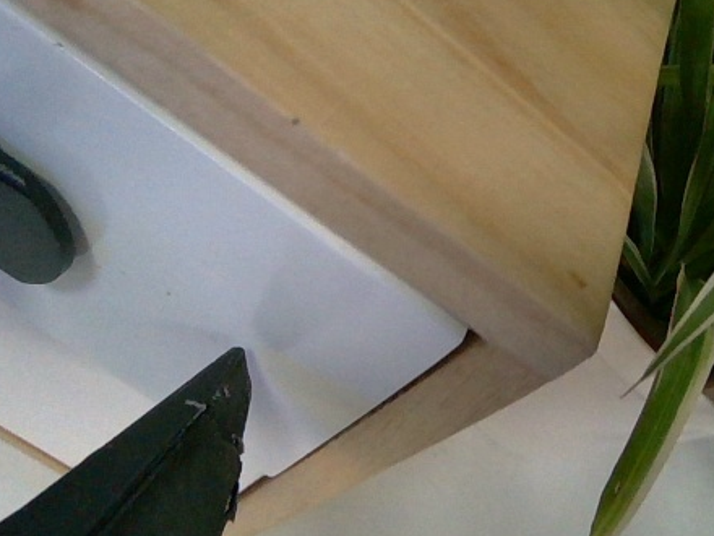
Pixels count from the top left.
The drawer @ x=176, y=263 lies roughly 5 centimetres from the fingertips.
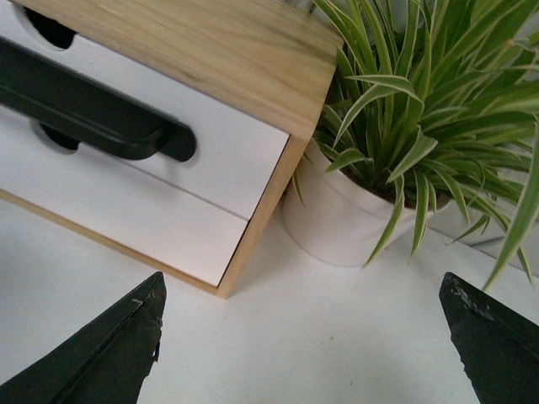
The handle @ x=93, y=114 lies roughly 17 centimetres from the fingertips.
